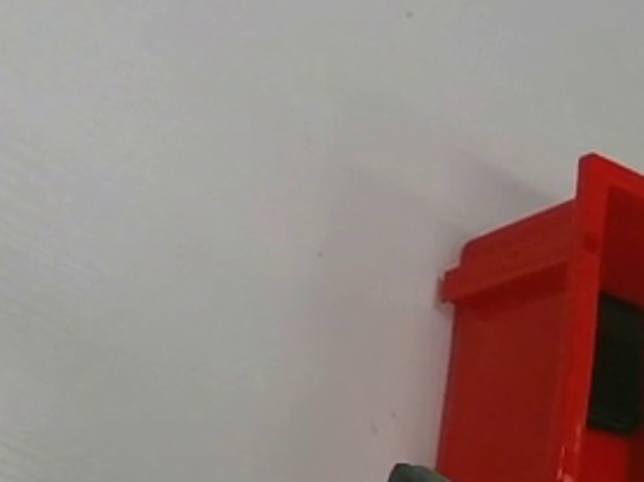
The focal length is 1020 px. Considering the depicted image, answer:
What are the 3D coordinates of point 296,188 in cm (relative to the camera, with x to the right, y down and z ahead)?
(-1.2, -2.0, 40.9)

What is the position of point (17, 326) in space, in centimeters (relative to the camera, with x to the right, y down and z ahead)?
(-10.3, 2.8, 33.3)

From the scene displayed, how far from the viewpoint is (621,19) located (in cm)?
53.8

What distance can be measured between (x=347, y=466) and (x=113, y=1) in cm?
19.7

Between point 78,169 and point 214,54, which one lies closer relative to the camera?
point 78,169

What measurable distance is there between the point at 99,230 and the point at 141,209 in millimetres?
19

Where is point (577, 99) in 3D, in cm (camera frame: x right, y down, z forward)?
(11.4, -6.3, 50.8)

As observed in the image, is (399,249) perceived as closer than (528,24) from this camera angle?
Yes

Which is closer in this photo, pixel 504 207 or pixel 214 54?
pixel 214 54

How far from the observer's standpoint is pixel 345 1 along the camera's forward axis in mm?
449

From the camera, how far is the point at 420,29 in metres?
0.467

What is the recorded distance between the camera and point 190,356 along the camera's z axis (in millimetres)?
365

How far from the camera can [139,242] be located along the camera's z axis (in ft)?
1.201

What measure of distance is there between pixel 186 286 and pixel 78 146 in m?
0.064

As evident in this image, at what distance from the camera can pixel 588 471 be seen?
0.448 meters

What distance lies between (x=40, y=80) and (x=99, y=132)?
2.8 centimetres

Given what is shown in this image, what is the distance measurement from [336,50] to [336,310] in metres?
0.111

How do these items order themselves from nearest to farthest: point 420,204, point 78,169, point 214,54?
point 78,169 → point 214,54 → point 420,204

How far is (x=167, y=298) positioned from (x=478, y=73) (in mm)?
190

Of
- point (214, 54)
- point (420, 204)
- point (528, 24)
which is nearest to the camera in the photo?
point (214, 54)

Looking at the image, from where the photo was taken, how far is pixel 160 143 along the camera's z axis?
38.2cm

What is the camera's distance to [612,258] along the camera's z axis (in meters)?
0.433

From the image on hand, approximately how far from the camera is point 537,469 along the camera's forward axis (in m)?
0.348
